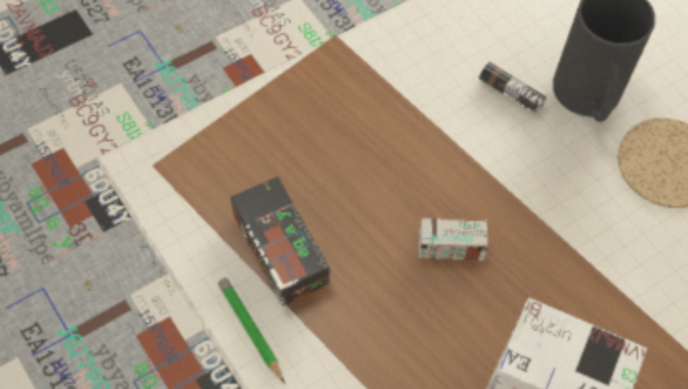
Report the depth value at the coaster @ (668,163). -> 0.949 meters
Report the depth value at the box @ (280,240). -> 0.863 meters
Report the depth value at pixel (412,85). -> 0.996 meters
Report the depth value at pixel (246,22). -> 1.908 meters
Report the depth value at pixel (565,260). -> 0.899 meters
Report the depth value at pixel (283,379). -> 0.830 meters
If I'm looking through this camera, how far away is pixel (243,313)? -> 0.856 meters
